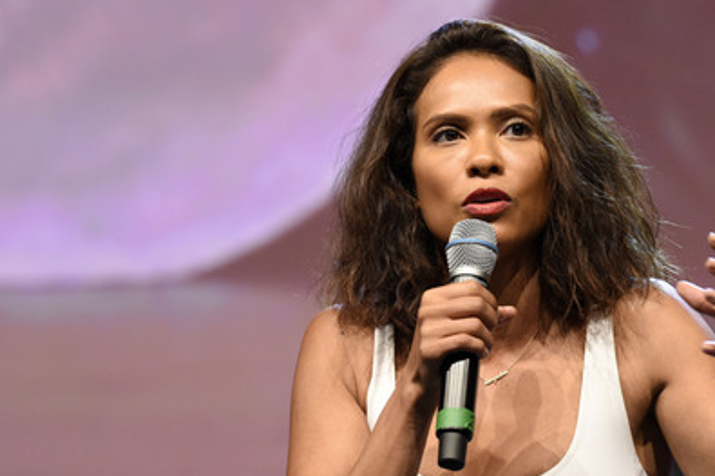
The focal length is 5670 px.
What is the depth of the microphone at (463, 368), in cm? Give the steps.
Opposite edges: (474, 218), (460, 470)
True size parallel to the image plane: about 23.8 cm
Size in the image = sqrt((474 - 460)^2 + (470 - 218)^2) = 252 px
Depth = focal length * true size / size in the image = 5670 * 23.8 / 252 = 535.5 cm
